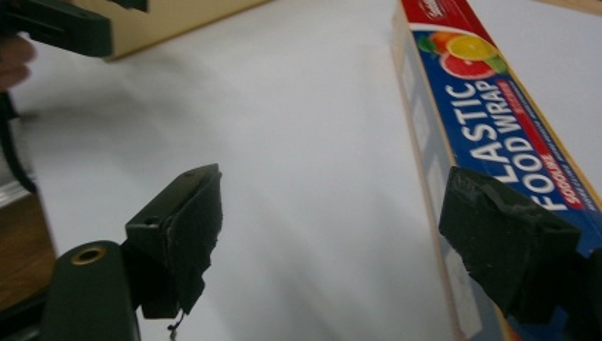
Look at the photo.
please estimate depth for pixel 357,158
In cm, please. 21.7 cm or so.
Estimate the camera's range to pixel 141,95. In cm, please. Looks like 28.9 cm.
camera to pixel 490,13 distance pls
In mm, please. I'd say 334 mm.
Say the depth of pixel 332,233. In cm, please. It's 18.2 cm away.
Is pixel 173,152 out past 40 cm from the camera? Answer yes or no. no
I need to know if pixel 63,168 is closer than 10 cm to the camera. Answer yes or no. no
